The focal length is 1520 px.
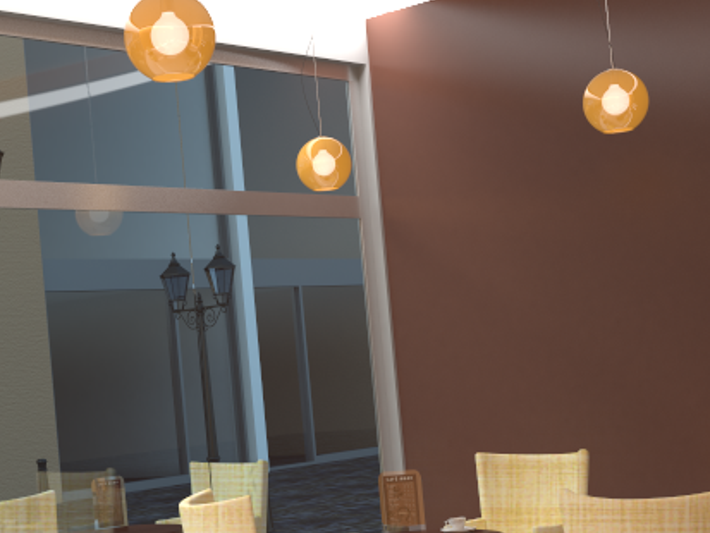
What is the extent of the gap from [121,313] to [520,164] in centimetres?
263

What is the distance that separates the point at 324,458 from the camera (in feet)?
30.9

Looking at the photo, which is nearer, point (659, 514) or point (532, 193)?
point (659, 514)

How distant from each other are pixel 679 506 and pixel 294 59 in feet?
17.0

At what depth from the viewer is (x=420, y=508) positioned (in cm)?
720

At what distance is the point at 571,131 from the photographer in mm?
9050

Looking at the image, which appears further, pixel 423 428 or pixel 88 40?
pixel 423 428

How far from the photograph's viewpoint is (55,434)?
25.7ft

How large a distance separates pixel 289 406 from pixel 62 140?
7.26 feet

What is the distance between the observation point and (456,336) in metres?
9.60

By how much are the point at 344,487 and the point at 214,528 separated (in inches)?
123

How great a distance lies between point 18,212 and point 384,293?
9.49ft

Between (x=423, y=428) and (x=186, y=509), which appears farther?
(x=423, y=428)

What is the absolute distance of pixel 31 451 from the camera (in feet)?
25.3

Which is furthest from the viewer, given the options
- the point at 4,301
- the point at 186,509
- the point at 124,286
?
the point at 124,286

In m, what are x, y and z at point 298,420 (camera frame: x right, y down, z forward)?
(-0.35, 0.94, 9.27)

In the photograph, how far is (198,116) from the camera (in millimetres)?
8919

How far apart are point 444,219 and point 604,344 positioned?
1393 mm

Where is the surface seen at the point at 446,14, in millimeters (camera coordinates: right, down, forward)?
(565, -1568, 9654)

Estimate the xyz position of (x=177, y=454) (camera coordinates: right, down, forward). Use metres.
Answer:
(-0.99, 1.06, 8.48)

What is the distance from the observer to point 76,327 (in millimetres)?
8039

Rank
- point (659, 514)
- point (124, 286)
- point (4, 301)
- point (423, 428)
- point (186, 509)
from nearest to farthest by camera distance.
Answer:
point (659, 514), point (186, 509), point (4, 301), point (124, 286), point (423, 428)

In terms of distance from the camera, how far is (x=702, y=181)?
27.7 ft
